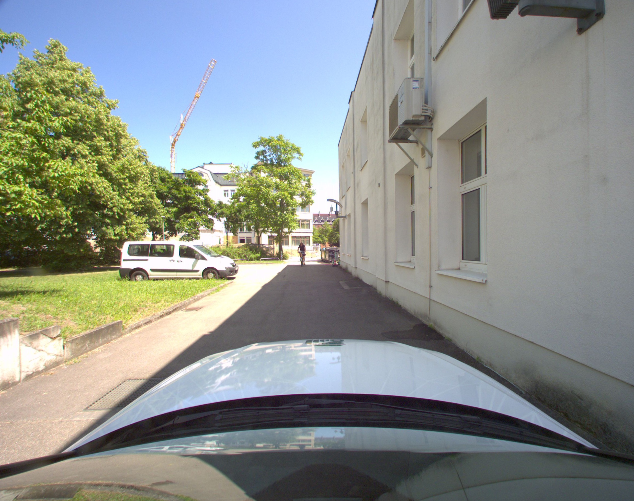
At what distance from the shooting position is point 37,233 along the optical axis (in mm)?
14571

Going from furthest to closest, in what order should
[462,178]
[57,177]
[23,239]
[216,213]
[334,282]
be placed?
[216,213]
[23,239]
[334,282]
[57,177]
[462,178]

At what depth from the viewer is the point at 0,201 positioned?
435cm

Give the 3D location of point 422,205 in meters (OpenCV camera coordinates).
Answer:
(1.96, -0.83, 4.61)

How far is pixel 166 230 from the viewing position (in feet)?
91.4

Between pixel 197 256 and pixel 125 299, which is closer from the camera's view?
pixel 125 299

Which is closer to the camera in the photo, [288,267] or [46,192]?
[46,192]

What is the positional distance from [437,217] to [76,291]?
899cm

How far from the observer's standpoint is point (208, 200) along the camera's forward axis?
26.5 metres

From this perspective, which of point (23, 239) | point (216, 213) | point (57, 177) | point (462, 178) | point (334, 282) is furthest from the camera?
point (216, 213)

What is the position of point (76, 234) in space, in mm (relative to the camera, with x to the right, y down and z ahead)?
(-14432, -820, 14005)

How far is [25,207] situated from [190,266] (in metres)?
6.45

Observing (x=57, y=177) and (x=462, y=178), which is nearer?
(x=462, y=178)

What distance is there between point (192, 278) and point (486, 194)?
11208mm

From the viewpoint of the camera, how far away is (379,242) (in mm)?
7057

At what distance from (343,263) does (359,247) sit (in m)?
5.34

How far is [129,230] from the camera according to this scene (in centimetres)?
1618

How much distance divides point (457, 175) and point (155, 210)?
26743 mm

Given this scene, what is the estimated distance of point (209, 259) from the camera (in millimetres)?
10802

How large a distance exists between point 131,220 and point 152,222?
7.94m

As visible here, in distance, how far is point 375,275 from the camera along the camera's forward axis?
24.7 feet

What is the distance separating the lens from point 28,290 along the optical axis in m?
5.75

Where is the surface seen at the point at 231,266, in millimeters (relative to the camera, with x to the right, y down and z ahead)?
(-4294, 828, 11340)
